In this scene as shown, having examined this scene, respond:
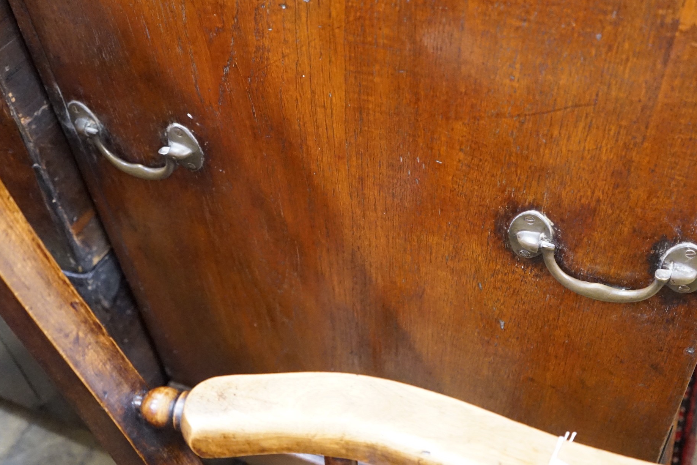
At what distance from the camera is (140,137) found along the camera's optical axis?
755 mm

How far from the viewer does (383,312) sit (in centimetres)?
80

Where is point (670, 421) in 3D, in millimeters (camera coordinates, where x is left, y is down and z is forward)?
(-320, 188, 710)

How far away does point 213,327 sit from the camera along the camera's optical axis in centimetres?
99

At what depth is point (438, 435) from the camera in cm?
53

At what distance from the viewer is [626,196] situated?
21.3 inches

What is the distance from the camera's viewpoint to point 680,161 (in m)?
0.50

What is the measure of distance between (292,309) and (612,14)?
0.55 meters

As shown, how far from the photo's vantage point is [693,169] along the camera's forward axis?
1.64ft

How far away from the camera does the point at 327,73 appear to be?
1.94 feet

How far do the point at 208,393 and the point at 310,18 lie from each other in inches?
12.3

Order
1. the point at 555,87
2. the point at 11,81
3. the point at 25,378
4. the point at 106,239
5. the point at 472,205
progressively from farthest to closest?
1. the point at 25,378
2. the point at 106,239
3. the point at 11,81
4. the point at 472,205
5. the point at 555,87

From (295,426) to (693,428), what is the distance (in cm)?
94

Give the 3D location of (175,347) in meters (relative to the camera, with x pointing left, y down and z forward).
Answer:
(0.25, 0.17, 1.08)

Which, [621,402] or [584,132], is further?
[621,402]

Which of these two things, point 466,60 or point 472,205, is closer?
point 466,60

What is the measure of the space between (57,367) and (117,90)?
0.28 m

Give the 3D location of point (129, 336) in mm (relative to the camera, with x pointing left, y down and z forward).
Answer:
(312, 147, 1048)

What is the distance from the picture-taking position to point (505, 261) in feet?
2.14

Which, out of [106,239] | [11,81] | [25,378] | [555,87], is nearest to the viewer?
[555,87]

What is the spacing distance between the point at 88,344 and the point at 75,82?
0.29 metres

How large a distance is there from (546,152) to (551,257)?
10 centimetres

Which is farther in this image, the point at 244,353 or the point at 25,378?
the point at 25,378
